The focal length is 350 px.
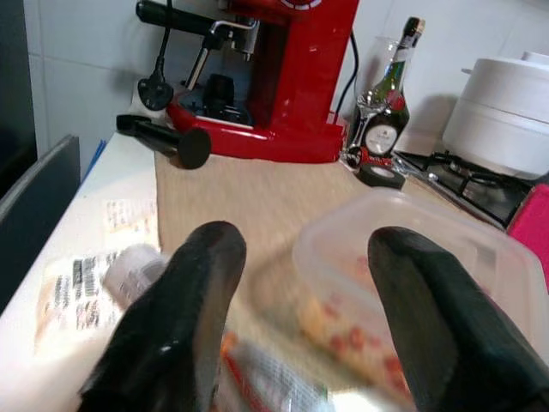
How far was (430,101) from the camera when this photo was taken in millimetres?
747

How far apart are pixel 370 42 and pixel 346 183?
348 mm

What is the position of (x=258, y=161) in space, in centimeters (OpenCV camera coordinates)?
(-2.4, -6.2, 47.9)

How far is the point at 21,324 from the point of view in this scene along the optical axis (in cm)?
17.5

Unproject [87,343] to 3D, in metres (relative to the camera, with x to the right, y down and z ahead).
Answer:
(-0.094, 0.069, 0.173)

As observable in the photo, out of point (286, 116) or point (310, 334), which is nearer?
point (310, 334)

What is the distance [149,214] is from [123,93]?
15.78 inches

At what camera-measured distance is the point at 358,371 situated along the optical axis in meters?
0.196

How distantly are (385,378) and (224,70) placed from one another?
0.540m

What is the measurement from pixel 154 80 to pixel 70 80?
202mm

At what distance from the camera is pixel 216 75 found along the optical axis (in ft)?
1.861

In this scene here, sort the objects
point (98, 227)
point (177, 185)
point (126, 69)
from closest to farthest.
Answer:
1. point (98, 227)
2. point (177, 185)
3. point (126, 69)

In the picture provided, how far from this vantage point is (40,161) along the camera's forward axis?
19.77 inches

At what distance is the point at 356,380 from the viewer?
192 millimetres

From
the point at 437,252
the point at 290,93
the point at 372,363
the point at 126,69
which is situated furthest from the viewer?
the point at 126,69

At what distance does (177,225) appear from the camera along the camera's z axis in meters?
0.290

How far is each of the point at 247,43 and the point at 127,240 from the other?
355 mm

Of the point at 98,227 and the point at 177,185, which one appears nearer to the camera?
the point at 98,227

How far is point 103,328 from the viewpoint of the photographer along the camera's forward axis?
0.597 ft

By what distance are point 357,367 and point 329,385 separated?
0.81 inches

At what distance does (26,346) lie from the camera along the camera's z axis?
16.5cm

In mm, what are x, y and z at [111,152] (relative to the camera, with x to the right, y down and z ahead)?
(-191, -63, 400)

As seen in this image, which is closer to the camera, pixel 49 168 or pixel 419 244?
pixel 419 244
